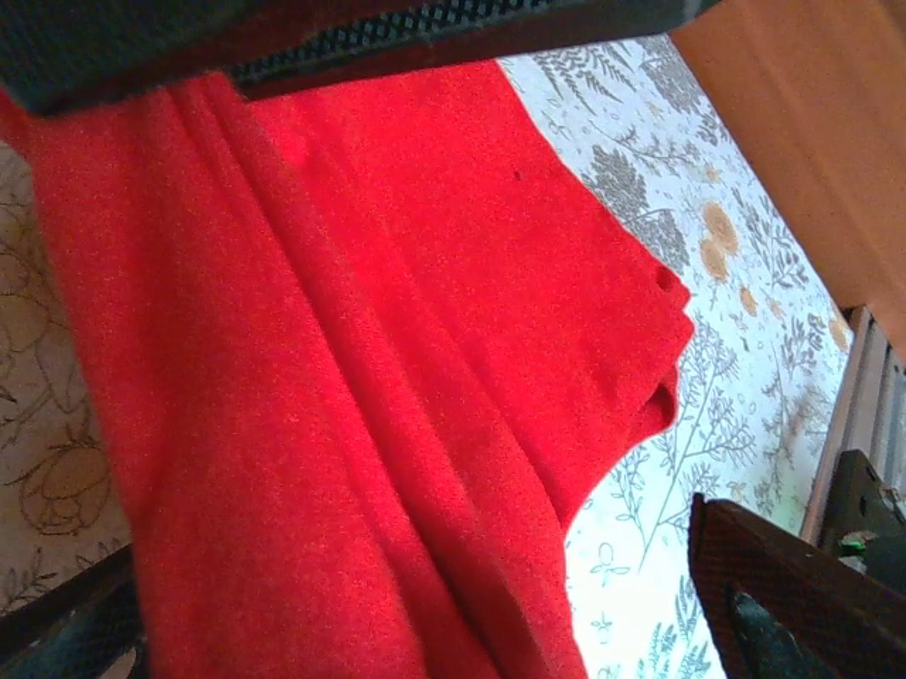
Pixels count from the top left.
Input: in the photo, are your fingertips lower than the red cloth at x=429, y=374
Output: Yes
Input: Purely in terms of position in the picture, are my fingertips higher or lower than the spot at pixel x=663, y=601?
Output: Higher
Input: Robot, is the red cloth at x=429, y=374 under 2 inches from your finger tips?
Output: No
